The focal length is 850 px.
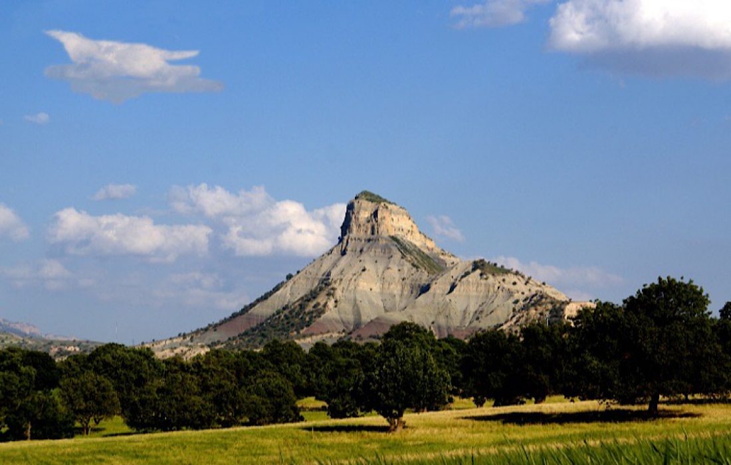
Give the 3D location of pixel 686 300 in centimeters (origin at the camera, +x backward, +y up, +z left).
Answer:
(-7269, -580, -2731)

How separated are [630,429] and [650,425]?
3776mm

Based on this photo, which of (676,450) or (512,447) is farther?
(512,447)

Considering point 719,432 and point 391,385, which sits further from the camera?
point 391,385

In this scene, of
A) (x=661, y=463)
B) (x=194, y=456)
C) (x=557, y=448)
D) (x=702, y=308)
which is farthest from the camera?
(x=702, y=308)

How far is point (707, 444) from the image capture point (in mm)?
9438

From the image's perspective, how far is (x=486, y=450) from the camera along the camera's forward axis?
49.6 ft

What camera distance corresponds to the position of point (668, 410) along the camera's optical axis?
74062 millimetres

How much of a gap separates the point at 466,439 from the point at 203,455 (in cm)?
1838

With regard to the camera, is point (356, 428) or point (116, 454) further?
point (356, 428)

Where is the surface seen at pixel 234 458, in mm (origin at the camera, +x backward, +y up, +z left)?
(-57375, -15169, 8780)

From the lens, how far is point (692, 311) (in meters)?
72.4

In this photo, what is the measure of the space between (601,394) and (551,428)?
7835 mm

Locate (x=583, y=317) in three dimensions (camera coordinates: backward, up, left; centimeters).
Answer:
(-7731, -768, -1972)

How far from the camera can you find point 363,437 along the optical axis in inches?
2709

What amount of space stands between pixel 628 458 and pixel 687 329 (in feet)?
219

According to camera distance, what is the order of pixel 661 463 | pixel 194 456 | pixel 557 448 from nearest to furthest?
pixel 661 463 < pixel 557 448 < pixel 194 456

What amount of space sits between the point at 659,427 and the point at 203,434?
3711cm

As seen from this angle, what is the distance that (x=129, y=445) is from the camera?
65.9 m

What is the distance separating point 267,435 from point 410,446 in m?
17.3

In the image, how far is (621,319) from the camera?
71.8 meters

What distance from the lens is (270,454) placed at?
59.2 metres

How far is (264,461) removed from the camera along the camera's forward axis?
5150 centimetres
